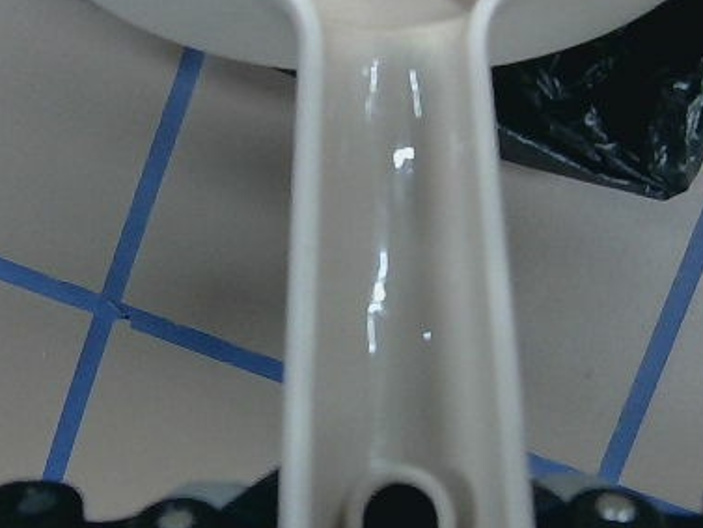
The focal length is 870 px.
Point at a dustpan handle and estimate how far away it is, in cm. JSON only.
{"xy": [399, 321], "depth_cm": 14.2}
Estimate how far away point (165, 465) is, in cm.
39.4
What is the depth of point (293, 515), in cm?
11.2
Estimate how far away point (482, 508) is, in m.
0.119
